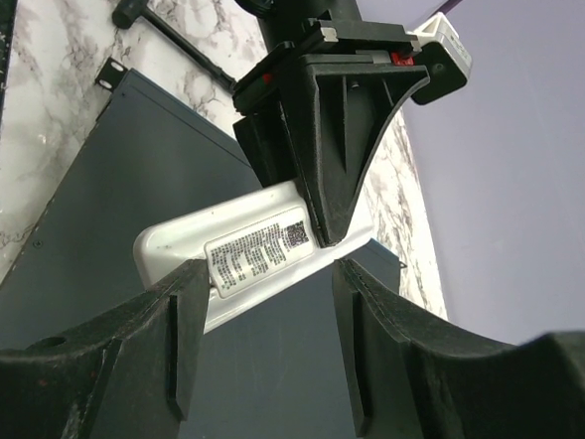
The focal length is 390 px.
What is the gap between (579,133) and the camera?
62.0 centimetres

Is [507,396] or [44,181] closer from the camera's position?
[507,396]

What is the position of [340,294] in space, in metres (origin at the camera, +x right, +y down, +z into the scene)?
(0.016, 0.025, 0.131)

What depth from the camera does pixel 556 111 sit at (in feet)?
2.13

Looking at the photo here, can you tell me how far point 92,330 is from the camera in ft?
0.26

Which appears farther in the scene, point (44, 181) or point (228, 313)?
point (44, 181)

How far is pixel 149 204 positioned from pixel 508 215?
0.62 m

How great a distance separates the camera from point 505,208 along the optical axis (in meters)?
0.70

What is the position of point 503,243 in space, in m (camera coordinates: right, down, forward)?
(0.373, 0.043, 0.692)

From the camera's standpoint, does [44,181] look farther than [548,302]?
No

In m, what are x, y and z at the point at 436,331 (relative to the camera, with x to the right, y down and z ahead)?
(0.028, 0.022, 0.077)

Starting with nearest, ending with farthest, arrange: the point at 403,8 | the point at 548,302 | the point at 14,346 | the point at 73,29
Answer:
the point at 14,346
the point at 73,29
the point at 548,302
the point at 403,8

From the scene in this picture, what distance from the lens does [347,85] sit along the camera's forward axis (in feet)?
0.64

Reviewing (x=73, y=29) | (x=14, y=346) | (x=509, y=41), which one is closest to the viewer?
(x=14, y=346)

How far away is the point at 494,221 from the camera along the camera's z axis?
707mm

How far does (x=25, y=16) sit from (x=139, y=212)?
0.709ft

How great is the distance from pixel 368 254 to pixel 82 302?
1.194 ft

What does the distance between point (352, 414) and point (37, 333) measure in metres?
0.33

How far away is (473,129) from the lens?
754 mm

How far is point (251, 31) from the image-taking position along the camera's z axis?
57.2 centimetres

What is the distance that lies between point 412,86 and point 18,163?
30.9 cm

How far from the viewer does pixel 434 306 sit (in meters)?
0.71

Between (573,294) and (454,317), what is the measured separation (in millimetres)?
201
